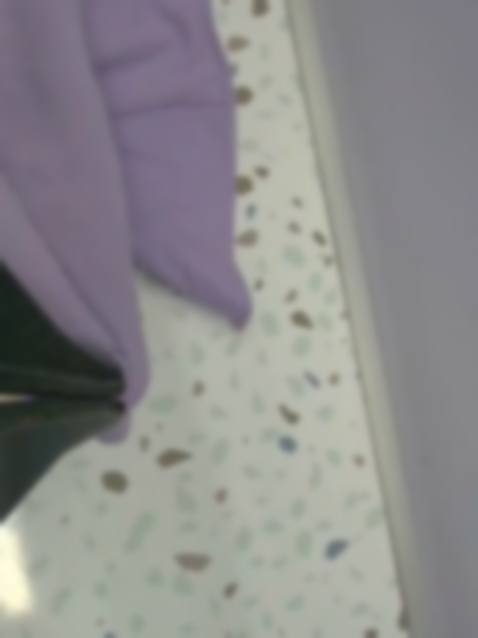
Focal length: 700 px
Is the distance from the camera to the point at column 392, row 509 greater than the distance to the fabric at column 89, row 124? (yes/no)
yes

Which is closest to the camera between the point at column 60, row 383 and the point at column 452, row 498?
The point at column 60, row 383, I think.

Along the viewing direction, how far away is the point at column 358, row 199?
It's about 583mm away.

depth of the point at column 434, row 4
Depth: 494mm.

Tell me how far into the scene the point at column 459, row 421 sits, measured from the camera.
Approximately 517mm.

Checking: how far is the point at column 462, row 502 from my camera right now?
Estimated at 522mm.

